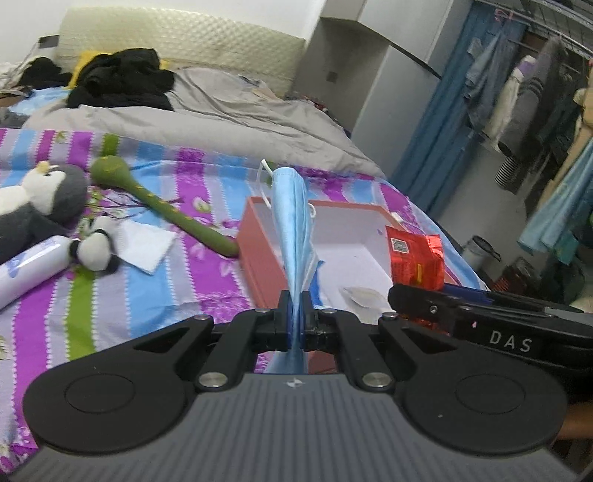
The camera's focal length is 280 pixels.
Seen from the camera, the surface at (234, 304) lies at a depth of 1.4 feet.
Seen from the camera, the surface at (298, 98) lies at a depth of 6.7 feet.
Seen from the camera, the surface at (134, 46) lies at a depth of 4.2 feet.
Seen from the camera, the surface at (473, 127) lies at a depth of 4.1 feet.
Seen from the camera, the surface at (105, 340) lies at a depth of 0.9 feet.
